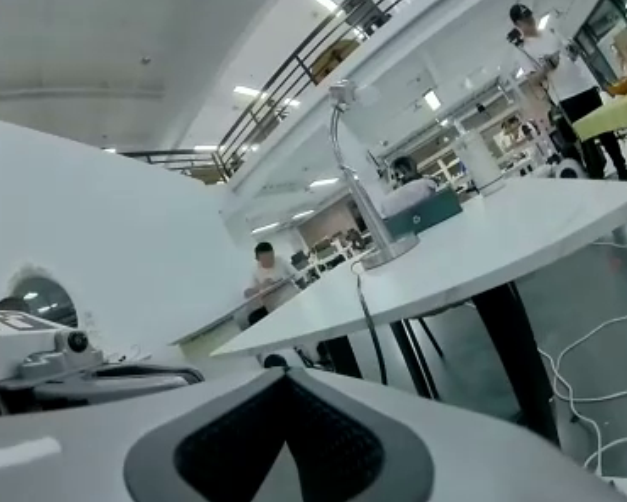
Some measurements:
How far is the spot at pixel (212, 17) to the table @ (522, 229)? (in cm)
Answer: About 554.0 centimeters
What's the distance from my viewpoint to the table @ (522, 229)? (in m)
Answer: About 0.250 meters
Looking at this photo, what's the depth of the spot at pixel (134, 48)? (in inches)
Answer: About 130.8 inches
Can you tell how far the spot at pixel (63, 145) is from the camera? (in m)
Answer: About 1.457 meters
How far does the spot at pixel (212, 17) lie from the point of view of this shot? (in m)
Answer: About 3.375 meters
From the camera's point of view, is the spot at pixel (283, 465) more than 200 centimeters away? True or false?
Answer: False
